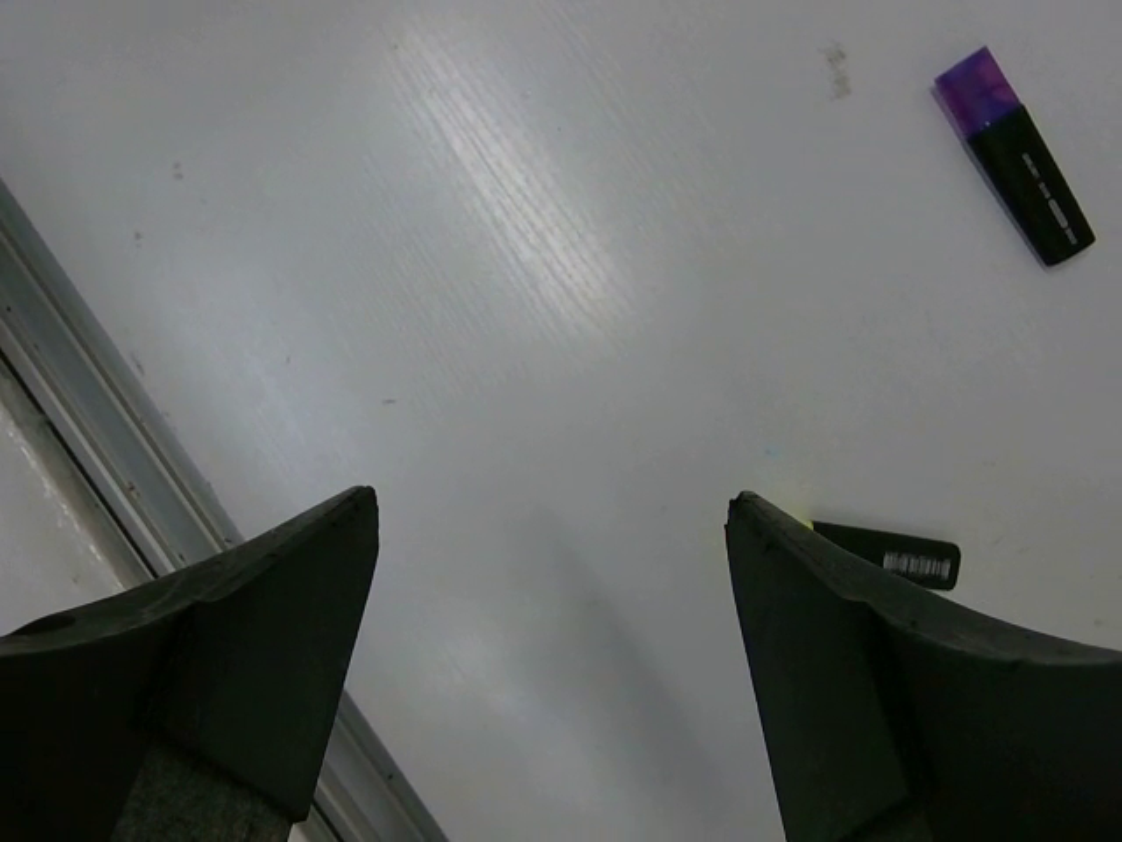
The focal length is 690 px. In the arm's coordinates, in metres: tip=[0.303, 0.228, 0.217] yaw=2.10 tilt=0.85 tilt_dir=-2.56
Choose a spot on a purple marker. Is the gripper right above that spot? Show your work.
Purple marker: pixel (984, 106)
Where the gripper would land: (592, 443)
Offset right in the picture ≈ 0.181 m
Offset up in the picture ≈ 0.158 m
Picture right, in the arm's axes = (cos(yaw), sin(yaw)) = (cos(2.10), sin(2.10)) = (-0.505, 0.863)
Picture up, in the arm's axes = (-sin(yaw), cos(yaw)) = (-0.863, -0.505)
Move = offset right × picture right + offset up × picture up = 0.181 × (-0.505, 0.863) + 0.158 × (-0.863, -0.505) = (-0.228, 0.076) m
Target = tip + move = (0.303, 0.228) + (-0.228, 0.076) = (0.075, 0.304) m
Distance to move = √((-0.228)² + 0.076²) = 0.240 m
Lined up (within 0.02 m)? 0.240 ≥ 0.02, so no
